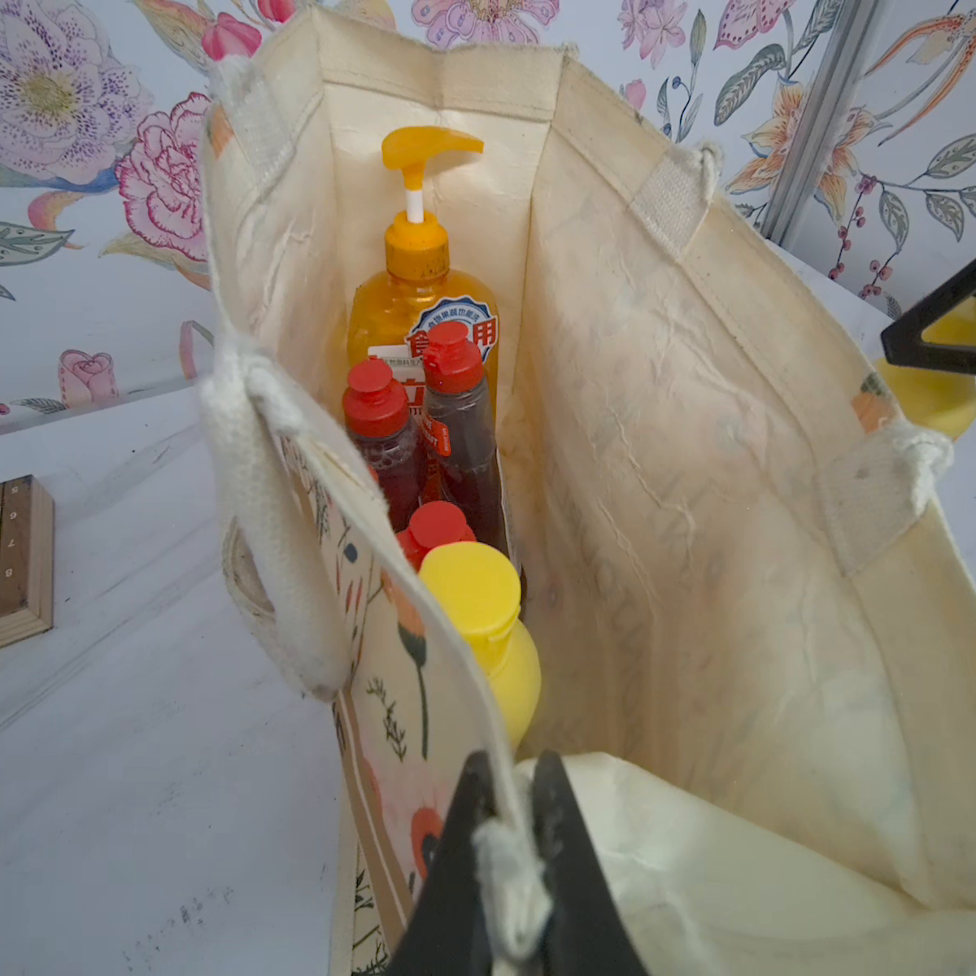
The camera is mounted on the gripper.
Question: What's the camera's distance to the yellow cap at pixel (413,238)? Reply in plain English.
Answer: 285 mm, roughly.

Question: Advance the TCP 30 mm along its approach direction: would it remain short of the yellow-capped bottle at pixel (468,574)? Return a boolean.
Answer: True

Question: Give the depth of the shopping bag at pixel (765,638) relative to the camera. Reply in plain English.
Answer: Maybe 185 mm.

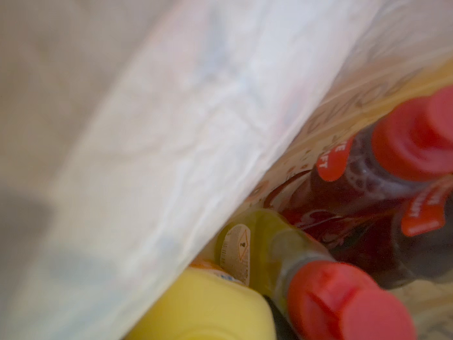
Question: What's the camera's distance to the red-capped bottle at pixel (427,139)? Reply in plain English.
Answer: 83 mm, roughly.

